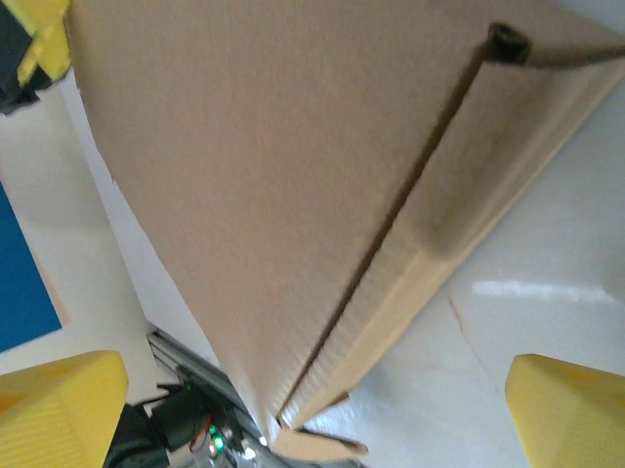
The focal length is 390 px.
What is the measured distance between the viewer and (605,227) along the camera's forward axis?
0.095m

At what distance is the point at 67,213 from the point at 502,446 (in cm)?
77.9

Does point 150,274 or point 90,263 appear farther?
point 90,263

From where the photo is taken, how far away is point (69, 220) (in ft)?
2.325

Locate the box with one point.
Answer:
[294,175]

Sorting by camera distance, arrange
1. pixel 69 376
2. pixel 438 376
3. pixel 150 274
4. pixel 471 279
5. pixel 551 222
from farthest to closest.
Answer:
1. pixel 150 274
2. pixel 438 376
3. pixel 471 279
4. pixel 551 222
5. pixel 69 376

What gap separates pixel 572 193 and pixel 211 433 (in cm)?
52.1

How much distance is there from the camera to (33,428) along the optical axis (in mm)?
66

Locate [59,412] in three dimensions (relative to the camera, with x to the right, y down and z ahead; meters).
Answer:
(-0.047, 0.034, 0.071)

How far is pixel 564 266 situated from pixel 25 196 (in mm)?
811

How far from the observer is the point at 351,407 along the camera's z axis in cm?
22.4

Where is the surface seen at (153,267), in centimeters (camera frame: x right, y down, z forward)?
(-21.2, 4.5, 51.7)

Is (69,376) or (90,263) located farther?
(90,263)

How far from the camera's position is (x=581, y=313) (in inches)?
4.19

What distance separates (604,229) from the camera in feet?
0.314

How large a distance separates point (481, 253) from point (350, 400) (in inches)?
5.41

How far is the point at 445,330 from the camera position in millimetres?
148

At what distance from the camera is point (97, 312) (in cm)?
72.5
